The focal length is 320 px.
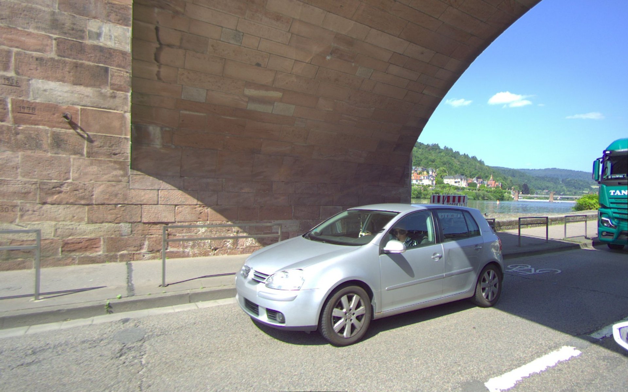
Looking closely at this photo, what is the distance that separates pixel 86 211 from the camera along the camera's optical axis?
19.4 ft

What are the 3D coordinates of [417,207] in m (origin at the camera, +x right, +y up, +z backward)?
(1.38, -0.12, -4.40)

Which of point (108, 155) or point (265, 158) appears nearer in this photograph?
point (108, 155)

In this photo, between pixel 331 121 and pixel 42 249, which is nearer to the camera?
pixel 42 249

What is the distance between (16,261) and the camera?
17.8ft

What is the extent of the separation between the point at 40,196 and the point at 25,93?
5.44 feet

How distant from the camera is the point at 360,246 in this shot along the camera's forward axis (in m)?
3.69

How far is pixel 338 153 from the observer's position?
8.29 meters

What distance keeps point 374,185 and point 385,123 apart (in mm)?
1816

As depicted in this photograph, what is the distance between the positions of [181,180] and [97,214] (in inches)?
62.1

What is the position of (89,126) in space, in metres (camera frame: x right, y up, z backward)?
(-4.12, 1.25, -5.84)

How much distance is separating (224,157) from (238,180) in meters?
0.60

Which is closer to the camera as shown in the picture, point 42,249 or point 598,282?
point 42,249

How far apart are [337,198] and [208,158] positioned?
352 cm

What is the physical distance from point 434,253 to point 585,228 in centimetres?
1613

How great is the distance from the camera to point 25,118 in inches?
213

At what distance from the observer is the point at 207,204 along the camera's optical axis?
698 cm

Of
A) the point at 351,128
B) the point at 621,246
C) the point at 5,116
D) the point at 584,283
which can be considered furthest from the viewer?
the point at 621,246

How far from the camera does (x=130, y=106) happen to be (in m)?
5.65

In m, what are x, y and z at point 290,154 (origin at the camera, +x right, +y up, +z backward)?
(-0.61, 1.00, -7.65)

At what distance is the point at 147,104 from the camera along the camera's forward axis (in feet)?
18.9

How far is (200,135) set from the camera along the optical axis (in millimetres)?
6490

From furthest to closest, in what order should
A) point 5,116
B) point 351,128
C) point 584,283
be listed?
point 351,128 > point 584,283 > point 5,116
